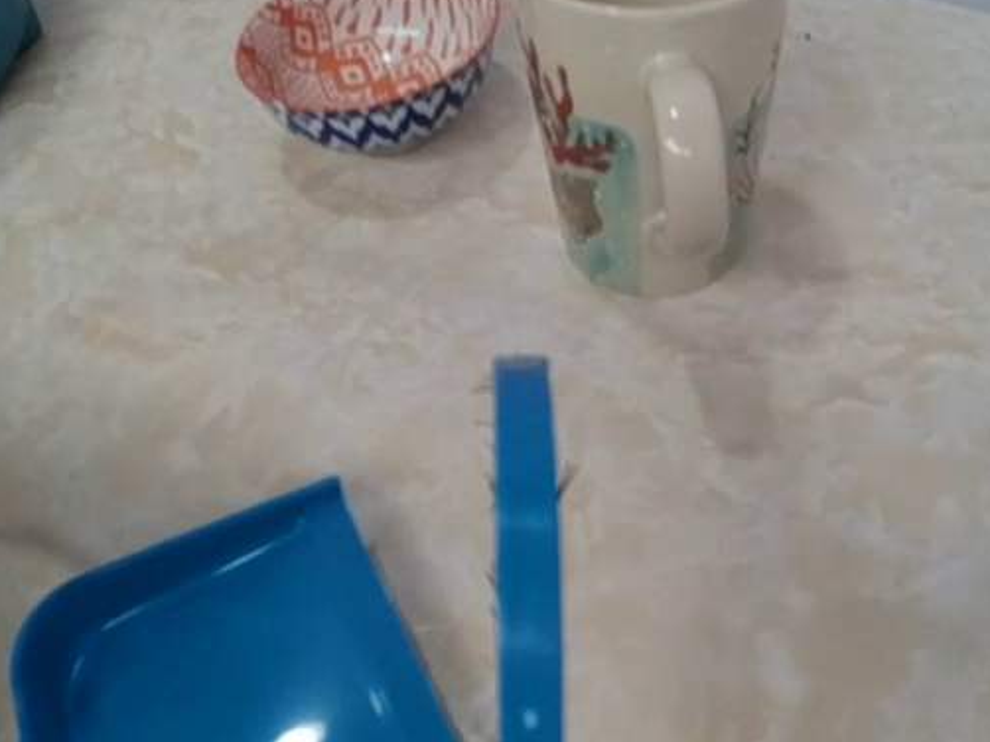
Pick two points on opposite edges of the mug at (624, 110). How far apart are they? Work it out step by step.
Physical size: about 7.9 cm
Edge pixels: (535, 110), (768, 110)
Apparent size = 768 - 535 = 233 px
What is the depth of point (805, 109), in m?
0.442
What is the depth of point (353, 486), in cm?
35.6
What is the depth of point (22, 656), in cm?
27.1
